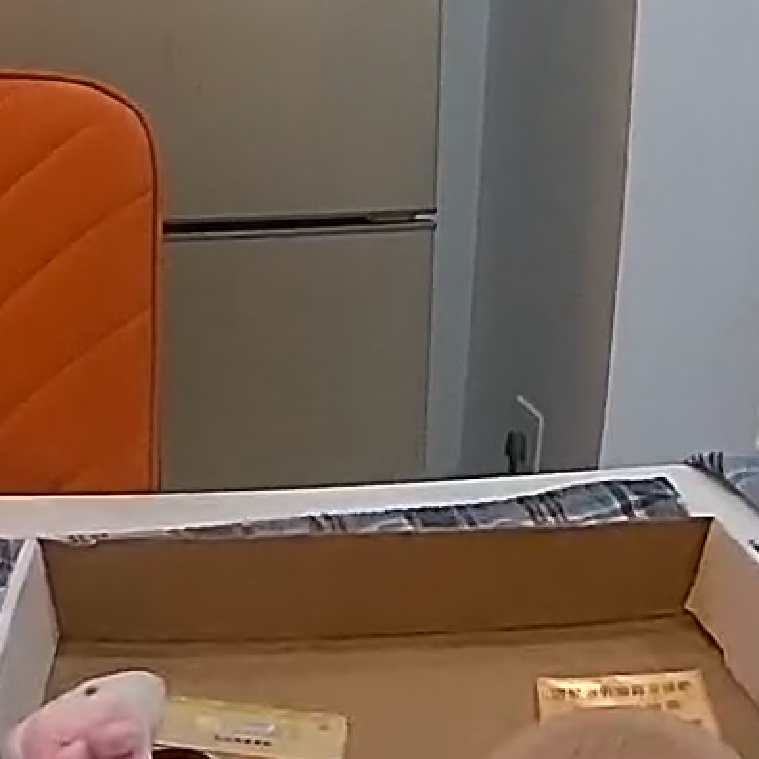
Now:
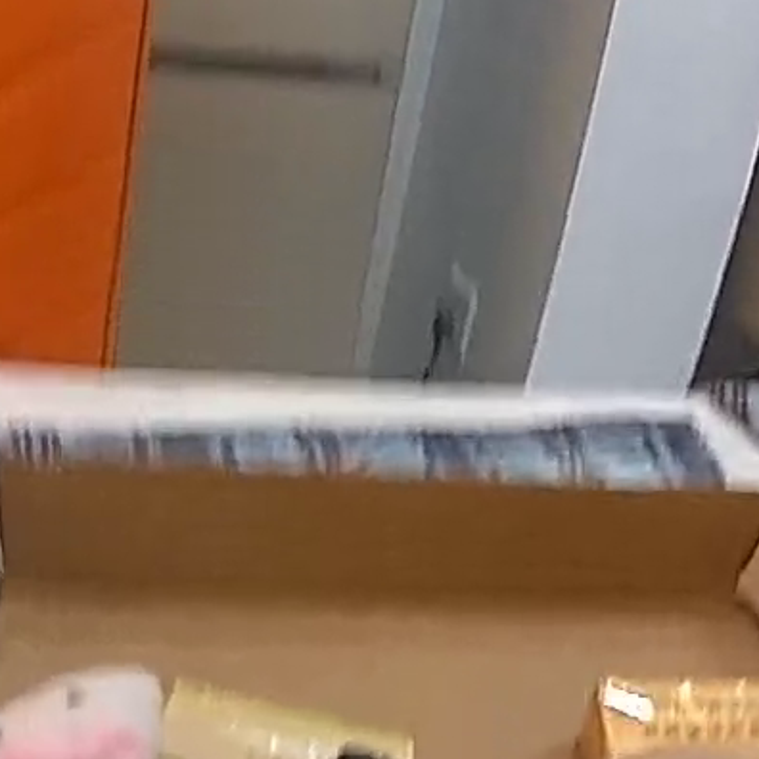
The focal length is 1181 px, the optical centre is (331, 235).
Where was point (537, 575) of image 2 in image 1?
[503, 609]
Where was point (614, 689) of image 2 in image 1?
[551, 682]
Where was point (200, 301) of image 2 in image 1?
[272, 448]
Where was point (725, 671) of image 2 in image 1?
[659, 666]
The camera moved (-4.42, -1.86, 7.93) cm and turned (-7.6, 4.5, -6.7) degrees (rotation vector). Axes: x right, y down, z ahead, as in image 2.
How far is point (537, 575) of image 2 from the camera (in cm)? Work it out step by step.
Match in image 1: (503, 609)
Lens distortion: too large to triangulate
Estimated depth ~ 33.1 cm
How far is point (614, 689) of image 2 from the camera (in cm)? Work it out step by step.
Match in image 1: (551, 682)
Lens distortion: too large to triangulate
Estimated depth ~ 27.2 cm
